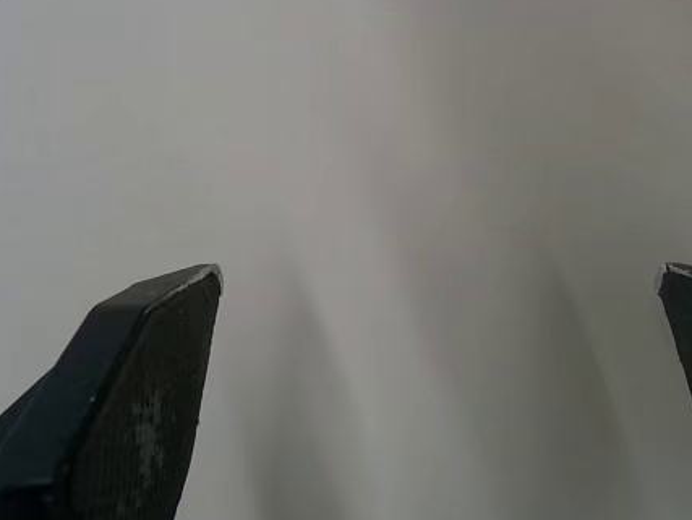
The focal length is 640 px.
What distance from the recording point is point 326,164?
0.149m

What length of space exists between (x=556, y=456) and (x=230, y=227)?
8.4cm

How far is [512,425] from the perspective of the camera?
0.120 m

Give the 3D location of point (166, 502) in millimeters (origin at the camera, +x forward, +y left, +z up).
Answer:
(78, 21, -28)

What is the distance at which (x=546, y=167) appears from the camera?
0.135 metres

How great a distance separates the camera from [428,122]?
146mm

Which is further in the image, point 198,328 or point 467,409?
point 467,409

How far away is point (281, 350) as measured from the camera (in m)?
0.136

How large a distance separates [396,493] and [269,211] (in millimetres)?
66

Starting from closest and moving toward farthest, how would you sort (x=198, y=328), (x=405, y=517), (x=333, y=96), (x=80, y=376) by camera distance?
1. (x=80, y=376)
2. (x=198, y=328)
3. (x=405, y=517)
4. (x=333, y=96)

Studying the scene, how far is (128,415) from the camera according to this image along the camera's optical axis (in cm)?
6.9

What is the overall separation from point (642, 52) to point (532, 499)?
99 mm

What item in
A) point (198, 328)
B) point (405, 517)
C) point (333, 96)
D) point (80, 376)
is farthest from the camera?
point (333, 96)

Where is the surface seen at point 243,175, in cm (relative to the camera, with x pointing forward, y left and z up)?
(15.2, 2.4, 2.0)

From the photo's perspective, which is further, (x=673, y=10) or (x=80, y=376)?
(x=673, y=10)

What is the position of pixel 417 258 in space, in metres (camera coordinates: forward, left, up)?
(0.136, -0.015, 0.000)

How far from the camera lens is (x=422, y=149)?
0.474 ft

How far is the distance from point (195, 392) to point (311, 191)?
0.225 ft

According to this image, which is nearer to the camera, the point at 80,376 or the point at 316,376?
the point at 80,376

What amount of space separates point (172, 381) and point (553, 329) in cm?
7.5

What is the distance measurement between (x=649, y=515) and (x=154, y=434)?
3.25 inches

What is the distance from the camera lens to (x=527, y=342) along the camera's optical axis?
12.4 centimetres

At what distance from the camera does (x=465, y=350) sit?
0.417ft
